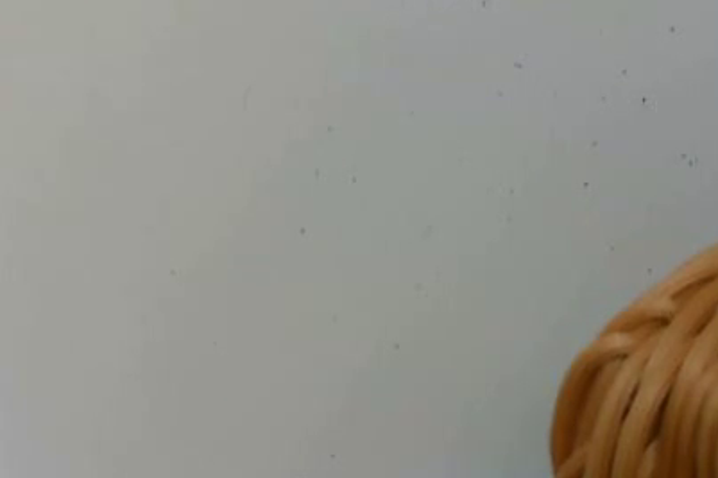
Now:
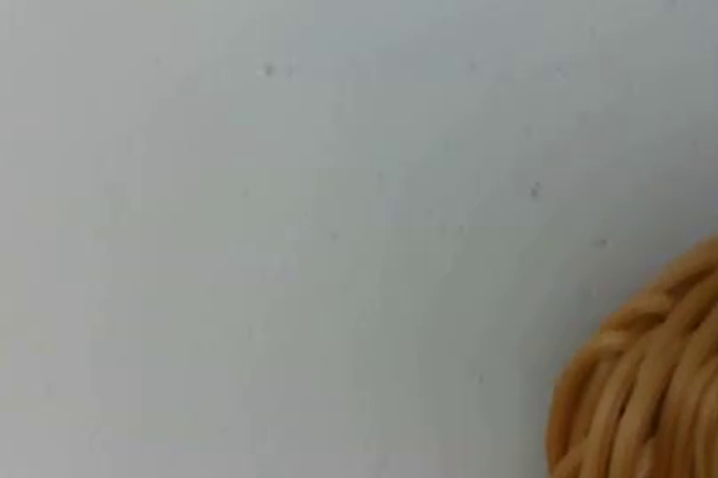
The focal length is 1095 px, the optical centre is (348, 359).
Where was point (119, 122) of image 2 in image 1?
out of view
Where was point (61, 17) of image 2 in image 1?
out of view
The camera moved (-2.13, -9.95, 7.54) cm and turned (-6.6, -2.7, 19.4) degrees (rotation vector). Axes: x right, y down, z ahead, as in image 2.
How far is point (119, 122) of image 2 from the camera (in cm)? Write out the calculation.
Same point in image 1: out of view, so can't triangulate
Estimated depth ≈ 14.3 cm
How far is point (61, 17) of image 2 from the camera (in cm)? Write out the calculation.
Same point in image 1: out of view, so can't triangulate
Estimated depth ≈ 13.7 cm
